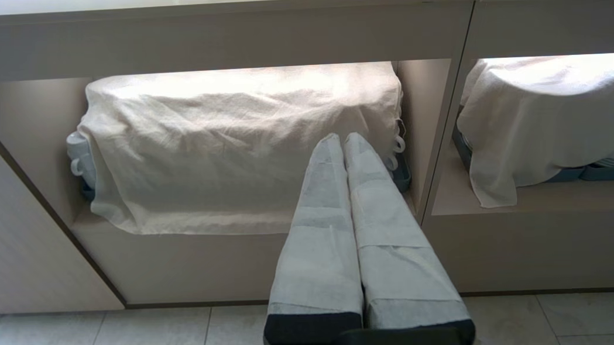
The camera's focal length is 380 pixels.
- range to the point at column 436, row 178 (meters): 0.781
- range to the point at column 606, row 113 (meters): 0.782
- range to the point at column 13, row 233 (meters): 0.868
- range to the point at column 222, row 209 (meters): 0.893
- range to the point at column 465, row 31 (meters): 0.559
- range to the point at column 6, row 258 (meters): 0.939
